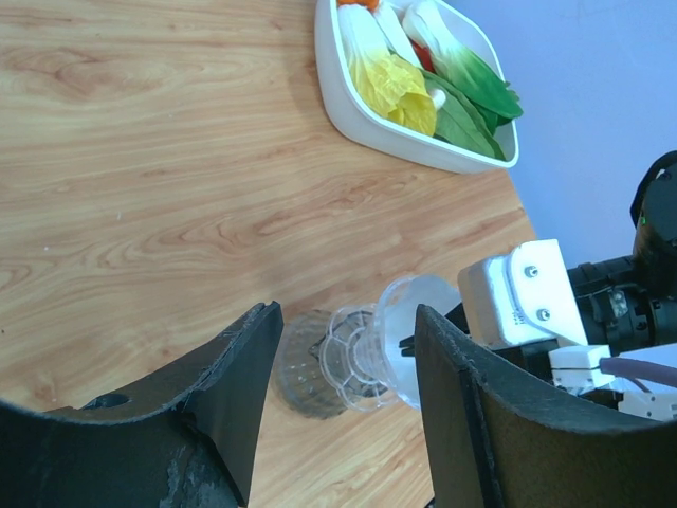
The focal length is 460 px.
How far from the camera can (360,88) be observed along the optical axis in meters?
0.546

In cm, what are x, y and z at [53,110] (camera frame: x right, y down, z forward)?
(-25.3, -12.7, 40.7)

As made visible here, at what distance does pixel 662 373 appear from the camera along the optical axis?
0.549ft

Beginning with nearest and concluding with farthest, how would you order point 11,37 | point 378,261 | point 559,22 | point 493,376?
point 493,376
point 11,37
point 378,261
point 559,22

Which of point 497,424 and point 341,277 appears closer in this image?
point 497,424

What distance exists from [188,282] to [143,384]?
0.366 m

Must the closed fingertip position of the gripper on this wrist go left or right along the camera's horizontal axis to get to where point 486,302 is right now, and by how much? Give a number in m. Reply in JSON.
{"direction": "right", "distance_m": 0.065}

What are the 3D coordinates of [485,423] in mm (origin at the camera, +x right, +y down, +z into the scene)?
(24, 27, 73)

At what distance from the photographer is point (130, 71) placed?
1.516 ft

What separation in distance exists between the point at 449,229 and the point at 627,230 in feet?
1.187

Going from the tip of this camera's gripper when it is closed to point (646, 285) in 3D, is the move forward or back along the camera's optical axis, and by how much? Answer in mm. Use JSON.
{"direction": "forward", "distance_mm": 84}

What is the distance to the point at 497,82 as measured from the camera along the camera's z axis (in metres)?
0.702

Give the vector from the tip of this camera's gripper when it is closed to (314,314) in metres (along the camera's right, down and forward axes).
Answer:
(-0.027, 0.047, 0.347)

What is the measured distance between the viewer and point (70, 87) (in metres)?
0.422

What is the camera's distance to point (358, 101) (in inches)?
20.90

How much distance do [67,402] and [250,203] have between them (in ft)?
0.822

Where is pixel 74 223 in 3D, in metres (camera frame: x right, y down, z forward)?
(-0.223, -0.025, 0.389)

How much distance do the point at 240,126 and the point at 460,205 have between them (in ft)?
1.230

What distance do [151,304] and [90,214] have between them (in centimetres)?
9.4

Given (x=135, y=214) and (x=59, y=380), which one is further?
(x=135, y=214)

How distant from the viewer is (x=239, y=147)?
1.678 feet

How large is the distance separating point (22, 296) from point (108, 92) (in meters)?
0.210

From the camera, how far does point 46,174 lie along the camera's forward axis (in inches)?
15.27

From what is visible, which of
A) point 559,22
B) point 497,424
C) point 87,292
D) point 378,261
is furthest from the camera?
point 559,22

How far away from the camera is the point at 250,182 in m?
0.506

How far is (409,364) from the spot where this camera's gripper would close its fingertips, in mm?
178

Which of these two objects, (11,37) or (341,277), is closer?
(11,37)
